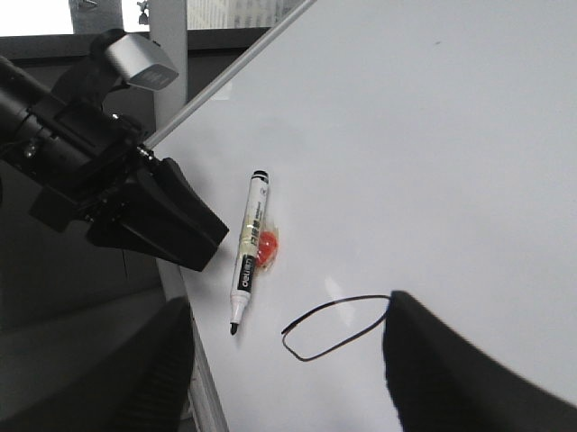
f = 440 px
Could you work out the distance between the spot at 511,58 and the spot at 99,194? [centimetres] It comes to 29.4 centimetres.
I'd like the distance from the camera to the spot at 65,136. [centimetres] Close to 25.1 centimetres.
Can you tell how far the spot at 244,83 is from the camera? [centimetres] Somewhere near 48.8 centimetres.
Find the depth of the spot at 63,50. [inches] 33.3 inches from the camera.
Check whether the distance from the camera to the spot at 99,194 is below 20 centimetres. no
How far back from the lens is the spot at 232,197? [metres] 0.414 metres.
